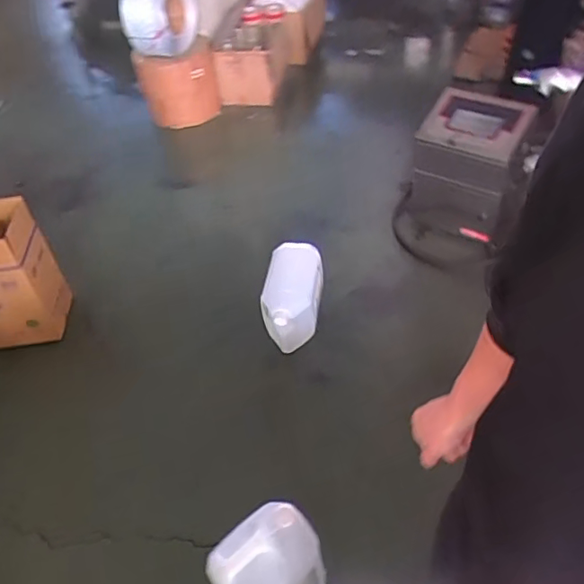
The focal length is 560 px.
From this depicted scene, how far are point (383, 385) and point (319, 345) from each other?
0.243 metres

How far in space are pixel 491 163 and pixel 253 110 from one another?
1.341 metres

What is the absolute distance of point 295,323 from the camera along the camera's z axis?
178.0 centimetres

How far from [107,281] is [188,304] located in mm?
326

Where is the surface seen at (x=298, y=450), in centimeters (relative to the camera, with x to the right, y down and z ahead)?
(2.1, 49.9, 176.1)

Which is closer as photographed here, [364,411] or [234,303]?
[364,411]

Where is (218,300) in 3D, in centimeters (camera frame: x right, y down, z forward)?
(-30.2, 3.5, 230.7)

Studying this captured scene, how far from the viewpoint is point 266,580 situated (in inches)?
45.35

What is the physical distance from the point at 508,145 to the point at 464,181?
175 mm

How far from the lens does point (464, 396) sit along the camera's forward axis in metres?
0.673

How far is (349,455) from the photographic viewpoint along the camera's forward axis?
1.801 meters

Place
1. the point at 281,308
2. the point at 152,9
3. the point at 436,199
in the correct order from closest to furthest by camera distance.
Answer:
the point at 281,308
the point at 436,199
the point at 152,9

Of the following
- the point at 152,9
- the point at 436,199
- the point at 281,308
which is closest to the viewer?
the point at 281,308

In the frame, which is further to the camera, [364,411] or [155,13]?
[155,13]

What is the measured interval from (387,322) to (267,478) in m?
0.640

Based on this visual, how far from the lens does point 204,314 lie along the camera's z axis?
2.310 m

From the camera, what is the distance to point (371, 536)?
181.7cm

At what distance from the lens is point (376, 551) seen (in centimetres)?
182.7

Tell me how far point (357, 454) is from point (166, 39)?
6.311 ft

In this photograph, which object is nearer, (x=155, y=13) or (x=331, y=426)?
(x=331, y=426)

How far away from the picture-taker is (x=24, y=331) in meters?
1.860

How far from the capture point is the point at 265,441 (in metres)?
1.759

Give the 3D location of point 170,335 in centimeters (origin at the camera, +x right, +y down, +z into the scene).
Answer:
(-51.1, 18.3, 235.0)
